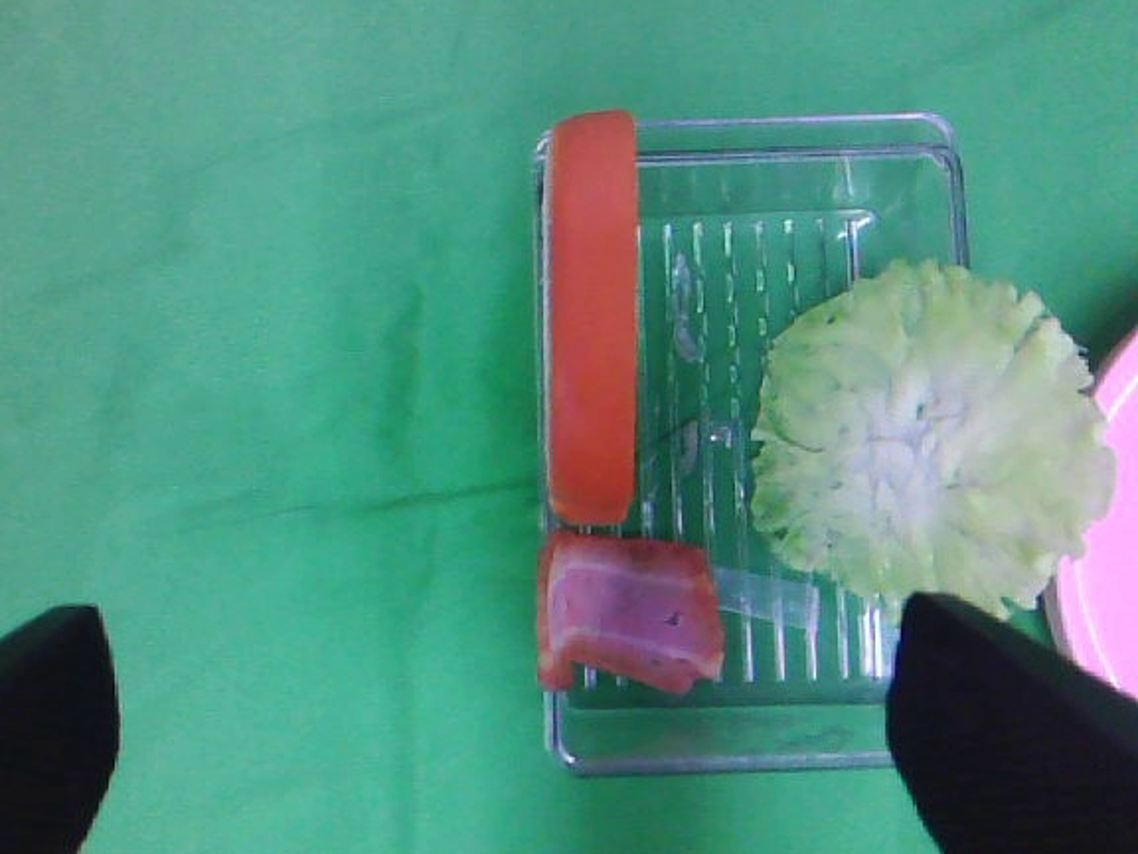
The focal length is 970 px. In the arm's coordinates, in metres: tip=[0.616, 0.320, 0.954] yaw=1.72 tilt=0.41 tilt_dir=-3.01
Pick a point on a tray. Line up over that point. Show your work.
Tray: at (763, 212)
Where the gripper would land: (482, 528)
Gap right in the image ≈ 0.099 m
Gap up in the image ≈ 0.115 m
Image right, in the arm's axes = (cos(yaw), sin(yaw)) = (cos(1.72), sin(1.72)) = (-0.149, 0.989)
Image up, in the arm's axes = (-sin(yaw), cos(yaw)) = (-0.989, -0.149)
Move = gap right * image right + gap up * image up = 0.099 * (-0.149, 0.989) + 0.115 * (-0.989, -0.149) = (-0.128, 0.081) m
Goal = tip + move = (0.616, 0.320) + (-0.128, 0.081) = (0.488, 0.401) m
Length of the move = sqrt((-0.128)^2 + 0.081^2) = 0.151 m
Already lined up (within 0.02 m)? 0.151 >= 0.02, so no
